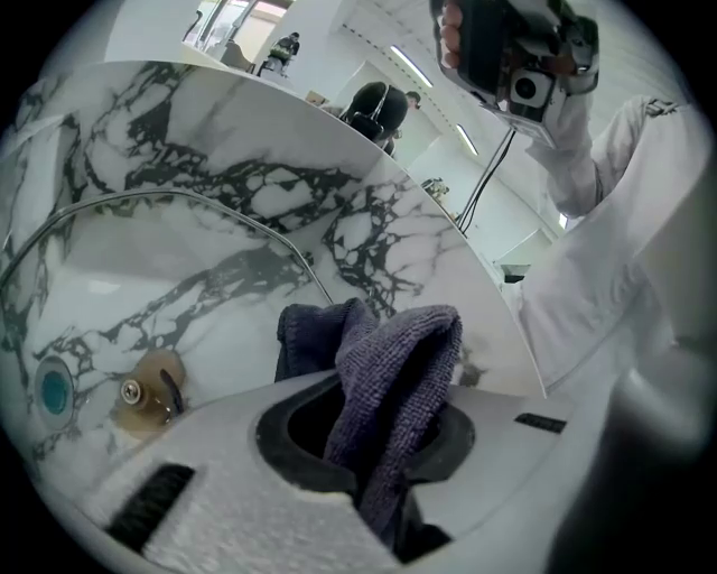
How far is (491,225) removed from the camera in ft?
8.69

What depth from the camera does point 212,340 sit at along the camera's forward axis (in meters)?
0.11

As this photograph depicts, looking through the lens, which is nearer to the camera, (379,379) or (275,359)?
(379,379)

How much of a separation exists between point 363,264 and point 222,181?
6.20 inches

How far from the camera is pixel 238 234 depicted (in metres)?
0.17

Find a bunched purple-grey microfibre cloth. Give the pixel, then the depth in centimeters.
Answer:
(392,359), 6.6 centimeters

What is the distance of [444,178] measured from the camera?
9.411ft

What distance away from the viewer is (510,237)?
2.44m

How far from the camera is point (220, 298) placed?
13.4cm

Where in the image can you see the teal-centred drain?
(53, 390)

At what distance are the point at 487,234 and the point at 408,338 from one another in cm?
378.3

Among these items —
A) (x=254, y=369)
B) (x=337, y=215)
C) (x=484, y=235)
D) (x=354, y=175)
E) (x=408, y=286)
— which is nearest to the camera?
(x=408, y=286)

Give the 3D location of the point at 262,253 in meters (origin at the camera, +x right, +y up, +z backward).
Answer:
(-0.114, 0.038, -0.186)

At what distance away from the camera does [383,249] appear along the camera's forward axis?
124 millimetres

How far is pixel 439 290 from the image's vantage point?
86mm

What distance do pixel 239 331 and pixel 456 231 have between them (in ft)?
0.60

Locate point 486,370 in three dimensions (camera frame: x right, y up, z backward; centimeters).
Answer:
(5.8, -3.8, -6.0)

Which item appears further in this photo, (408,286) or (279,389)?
(408,286)

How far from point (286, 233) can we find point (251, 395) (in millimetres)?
180
